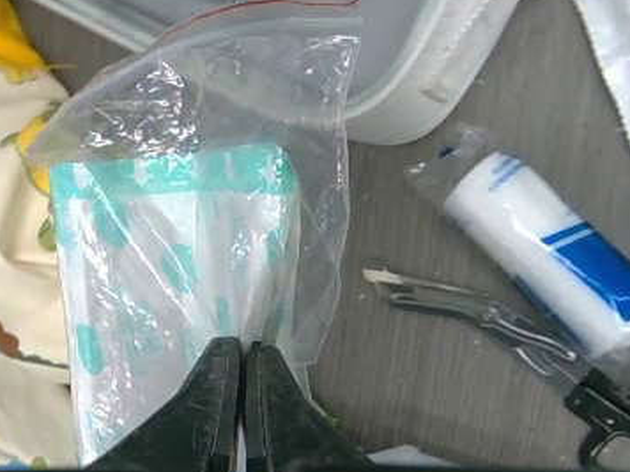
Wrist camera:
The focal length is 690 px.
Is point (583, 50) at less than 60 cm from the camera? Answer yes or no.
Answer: Yes.
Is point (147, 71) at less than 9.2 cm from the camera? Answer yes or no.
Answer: No.
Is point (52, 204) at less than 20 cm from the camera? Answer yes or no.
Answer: Yes.
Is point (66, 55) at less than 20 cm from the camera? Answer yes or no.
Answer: No.
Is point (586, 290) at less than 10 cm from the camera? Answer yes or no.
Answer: No.
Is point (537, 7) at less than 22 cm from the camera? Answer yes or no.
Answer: No.
